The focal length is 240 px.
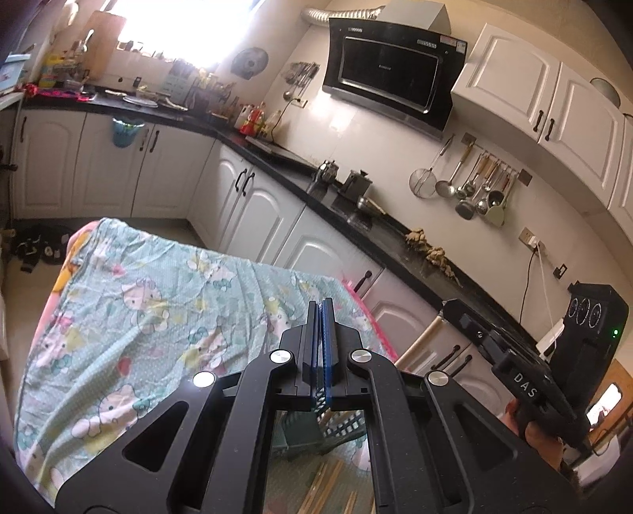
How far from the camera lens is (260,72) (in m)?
1.59

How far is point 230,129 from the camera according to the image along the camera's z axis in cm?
145.6

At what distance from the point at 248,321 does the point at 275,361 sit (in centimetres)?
40.9

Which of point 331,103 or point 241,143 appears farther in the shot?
point 331,103

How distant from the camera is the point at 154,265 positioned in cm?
42.7

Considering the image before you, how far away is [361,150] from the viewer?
137.6 centimetres

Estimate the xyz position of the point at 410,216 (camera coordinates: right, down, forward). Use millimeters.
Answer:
(510, -191, 1239)

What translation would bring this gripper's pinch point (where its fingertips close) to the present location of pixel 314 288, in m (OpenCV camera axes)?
(-0.004, 0.068, 0.561)

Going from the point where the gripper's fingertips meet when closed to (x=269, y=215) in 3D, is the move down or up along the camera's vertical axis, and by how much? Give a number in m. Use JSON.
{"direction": "up", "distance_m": 0.195}

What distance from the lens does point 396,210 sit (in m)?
1.28

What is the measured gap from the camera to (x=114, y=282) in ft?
1.09

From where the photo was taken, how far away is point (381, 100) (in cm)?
118.0

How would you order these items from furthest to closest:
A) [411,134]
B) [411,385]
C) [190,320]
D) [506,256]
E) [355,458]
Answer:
[411,134] > [506,256] > [190,320] > [355,458] > [411,385]

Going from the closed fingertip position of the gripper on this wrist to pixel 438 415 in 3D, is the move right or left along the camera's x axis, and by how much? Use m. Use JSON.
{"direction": "right", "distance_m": 0.034}

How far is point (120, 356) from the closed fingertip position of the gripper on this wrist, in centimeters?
32.0

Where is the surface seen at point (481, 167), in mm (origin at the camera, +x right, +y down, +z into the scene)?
(850, -433, 993)

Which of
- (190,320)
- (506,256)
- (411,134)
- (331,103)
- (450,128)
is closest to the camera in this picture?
(190,320)

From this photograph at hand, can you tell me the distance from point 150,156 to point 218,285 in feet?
3.45

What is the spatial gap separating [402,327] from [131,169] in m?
1.48

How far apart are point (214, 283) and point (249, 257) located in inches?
26.48

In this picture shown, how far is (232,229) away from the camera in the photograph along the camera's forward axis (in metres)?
1.22

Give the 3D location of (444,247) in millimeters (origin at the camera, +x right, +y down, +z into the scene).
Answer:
(664, -22, 1146)

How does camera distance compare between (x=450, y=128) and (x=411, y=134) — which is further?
(x=411, y=134)

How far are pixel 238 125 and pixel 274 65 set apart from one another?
27.30 inches

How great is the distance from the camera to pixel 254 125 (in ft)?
5.07

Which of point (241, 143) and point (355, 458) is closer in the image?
point (355, 458)

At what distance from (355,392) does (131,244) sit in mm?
548
